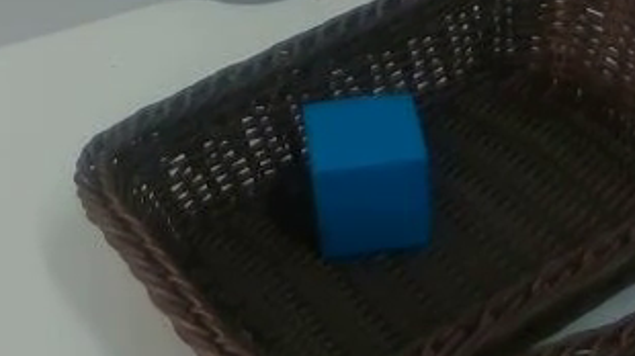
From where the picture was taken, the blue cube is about 534 millimeters away.
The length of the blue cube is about 68 millimeters.
